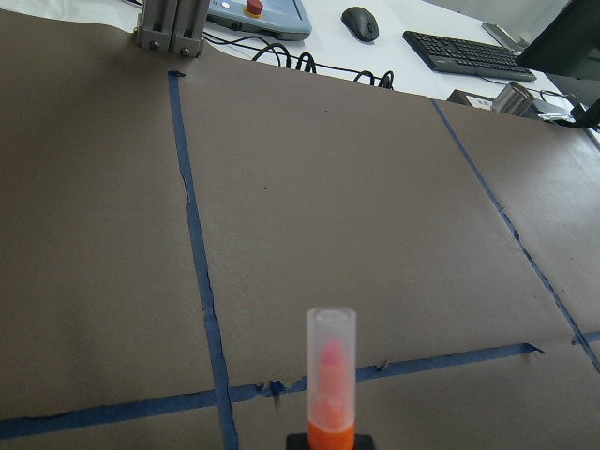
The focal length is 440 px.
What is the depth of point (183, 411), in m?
0.272
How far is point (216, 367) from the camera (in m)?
0.296
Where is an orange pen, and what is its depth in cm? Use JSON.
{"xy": [332, 325], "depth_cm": 13.9}
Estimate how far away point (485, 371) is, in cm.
38.6
